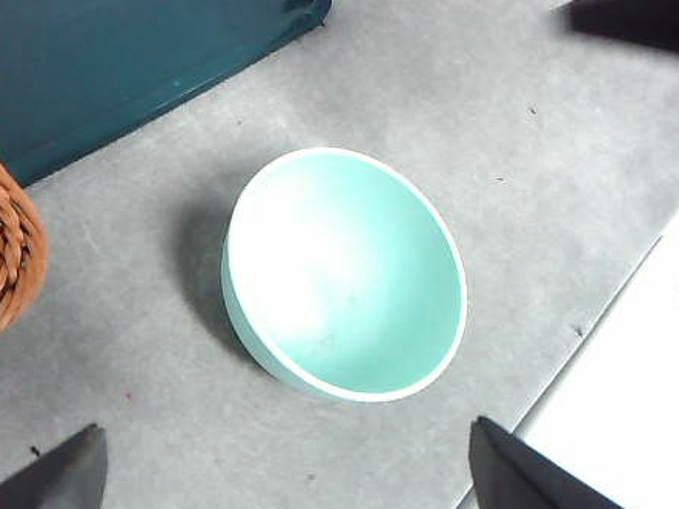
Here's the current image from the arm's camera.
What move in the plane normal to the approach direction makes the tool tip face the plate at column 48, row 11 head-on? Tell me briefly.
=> 12.2 centimetres to the left and 7.1 centimetres up, roughly.
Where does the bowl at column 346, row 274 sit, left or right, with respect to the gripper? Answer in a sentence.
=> For the bowl, it's right.
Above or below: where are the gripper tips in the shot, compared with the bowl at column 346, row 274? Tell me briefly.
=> The gripper tips appear below the bowl at column 346, row 274 in the shot.
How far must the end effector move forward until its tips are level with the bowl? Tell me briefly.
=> About 24.7 centimetres along the axis.
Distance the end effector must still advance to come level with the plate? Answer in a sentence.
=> I'd say 26.9 centimetres.
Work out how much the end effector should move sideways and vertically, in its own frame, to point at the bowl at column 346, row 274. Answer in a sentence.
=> In the tool frame, pointing the fingers straight at the bowl at column 346, row 274 calls for a shift of 2.9 centimetres to the right and 6.1 centimetres down.
